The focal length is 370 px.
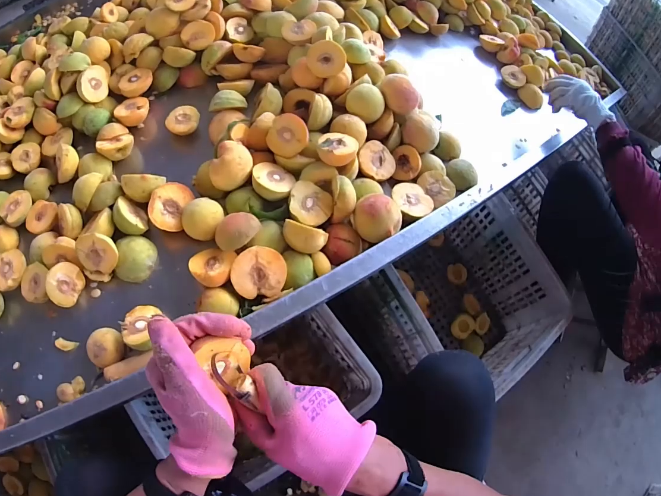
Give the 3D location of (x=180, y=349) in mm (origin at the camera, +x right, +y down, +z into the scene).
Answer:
(-115, 80, 260)

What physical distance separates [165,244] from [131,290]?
0.09 meters

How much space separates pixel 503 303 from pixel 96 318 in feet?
2.91

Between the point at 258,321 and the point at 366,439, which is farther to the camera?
the point at 258,321

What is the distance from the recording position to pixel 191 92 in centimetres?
58.6

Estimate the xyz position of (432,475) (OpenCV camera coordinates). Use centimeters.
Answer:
(11.2, 22.4, 30.5)

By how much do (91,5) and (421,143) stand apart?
0.93 meters

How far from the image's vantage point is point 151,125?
54.9 centimetres

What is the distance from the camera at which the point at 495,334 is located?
2.933 ft

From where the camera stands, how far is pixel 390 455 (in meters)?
0.29

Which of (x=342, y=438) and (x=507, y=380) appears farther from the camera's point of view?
(x=507, y=380)

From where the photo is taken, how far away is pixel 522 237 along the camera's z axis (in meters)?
0.72

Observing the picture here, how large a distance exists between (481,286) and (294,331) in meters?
0.50

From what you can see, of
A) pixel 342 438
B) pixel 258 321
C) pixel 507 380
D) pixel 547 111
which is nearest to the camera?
pixel 342 438

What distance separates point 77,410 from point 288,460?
0.814 feet

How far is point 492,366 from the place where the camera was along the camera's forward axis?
0.71 metres

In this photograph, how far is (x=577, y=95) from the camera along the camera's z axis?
1.848 ft

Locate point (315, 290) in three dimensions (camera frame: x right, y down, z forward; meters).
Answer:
(-0.017, 0.048, 0.415)

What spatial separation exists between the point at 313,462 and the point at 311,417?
0.04 m

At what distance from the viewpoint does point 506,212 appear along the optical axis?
0.74m

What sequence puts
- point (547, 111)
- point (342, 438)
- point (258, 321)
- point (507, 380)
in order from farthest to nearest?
point (547, 111) > point (507, 380) > point (258, 321) > point (342, 438)

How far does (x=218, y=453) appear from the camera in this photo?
0.26 metres

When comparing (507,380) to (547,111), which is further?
(547,111)
